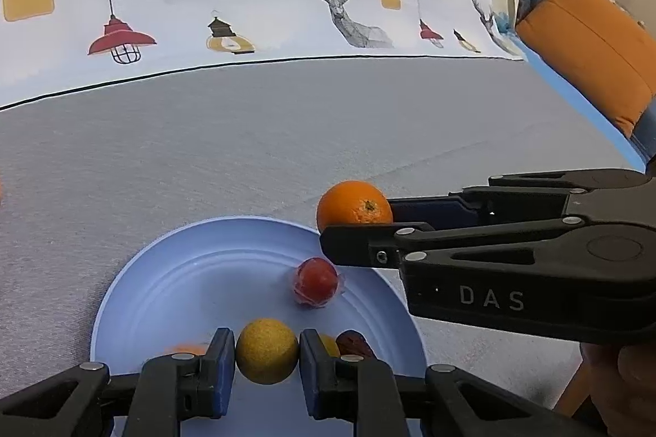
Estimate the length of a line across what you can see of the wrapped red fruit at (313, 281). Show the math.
Actual size: about 3.0 cm
Opposite edges: (297, 266), (331, 299)
Size in pixels = sqrt((331 - 297)^2 + (299 - 266)^2) = 47 px
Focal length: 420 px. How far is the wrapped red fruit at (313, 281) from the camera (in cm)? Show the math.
Depth = focal length * actual size / size in pixels = 420 * 3.0 / 47 = 26.8 cm
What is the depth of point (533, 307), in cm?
9.5
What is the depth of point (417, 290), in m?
0.127
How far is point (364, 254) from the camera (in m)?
0.173
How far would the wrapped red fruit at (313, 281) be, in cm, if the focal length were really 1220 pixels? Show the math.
Depth = focal length * actual size / size in pixels = 1220 * 3.0 / 47 = 77.9 cm
